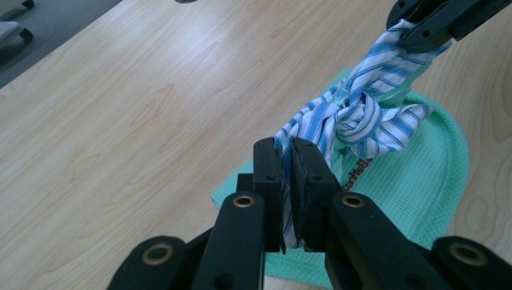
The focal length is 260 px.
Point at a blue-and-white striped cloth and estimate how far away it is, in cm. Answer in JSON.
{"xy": [343, 115], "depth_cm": 10.6}
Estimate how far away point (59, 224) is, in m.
0.213
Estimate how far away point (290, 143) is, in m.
0.099
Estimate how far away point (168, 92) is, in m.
0.270
